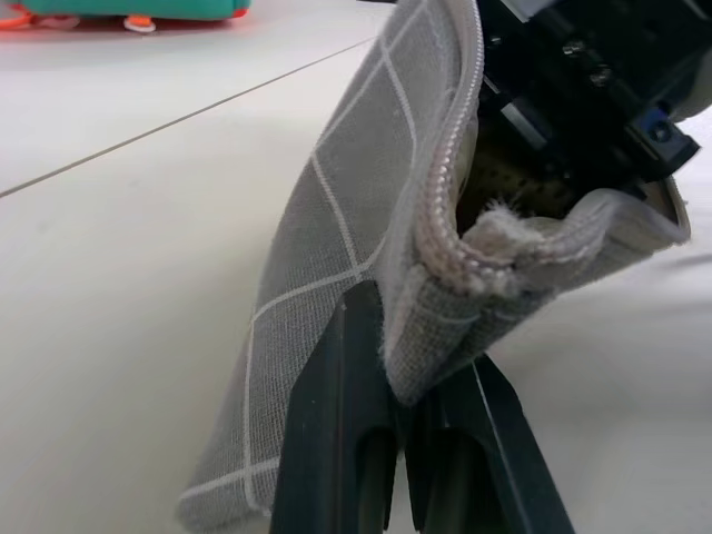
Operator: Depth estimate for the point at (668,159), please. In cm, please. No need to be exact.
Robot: 11 cm
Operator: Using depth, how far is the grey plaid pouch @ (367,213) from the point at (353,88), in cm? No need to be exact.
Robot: 4 cm
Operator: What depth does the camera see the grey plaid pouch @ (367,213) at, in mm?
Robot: 112 mm
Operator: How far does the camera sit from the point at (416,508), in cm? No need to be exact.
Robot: 7 cm
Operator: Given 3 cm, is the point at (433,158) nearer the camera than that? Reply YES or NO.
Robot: NO
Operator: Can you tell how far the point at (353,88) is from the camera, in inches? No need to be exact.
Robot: 5 in
